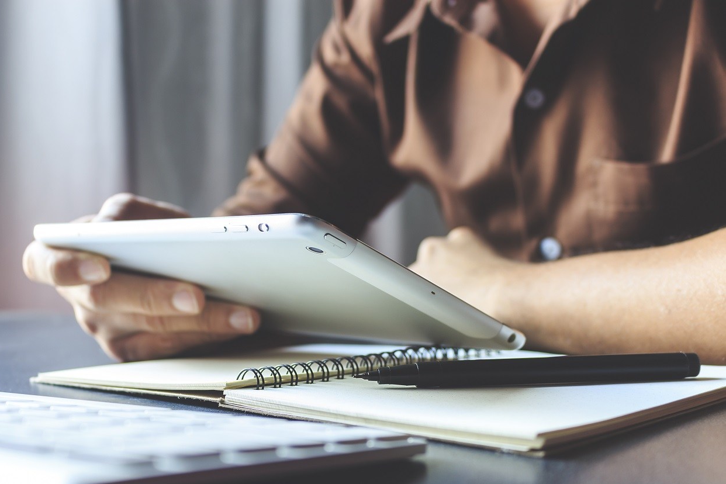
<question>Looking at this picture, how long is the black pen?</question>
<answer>13cm</answer>
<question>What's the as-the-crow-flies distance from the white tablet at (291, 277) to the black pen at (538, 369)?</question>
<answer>10cm</answer>
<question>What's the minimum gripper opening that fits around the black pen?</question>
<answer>1cm</answer>
